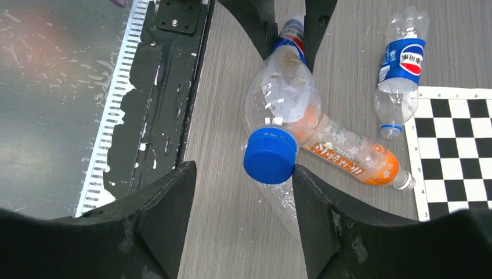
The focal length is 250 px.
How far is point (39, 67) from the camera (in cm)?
40.0
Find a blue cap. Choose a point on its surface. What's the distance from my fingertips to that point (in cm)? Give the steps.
Where the fingertips would meet: at (242, 168), depth ≈ 14.9 cm
Blue cap: at (270, 155), depth ≈ 14.0 cm
Forward = object depth − fingertip depth = 14.0 − 14.9 = -0.9 cm
Right of the fingertips ≈ 1.6 cm
Down from the fingertips ≈ -0.8 cm
Straight-line distance = √(forward² + right² + down²) = √((-0.9)² + 1.6² + (-0.8)²) = 2.0 cm
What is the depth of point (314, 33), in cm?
19.0
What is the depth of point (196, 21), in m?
0.439
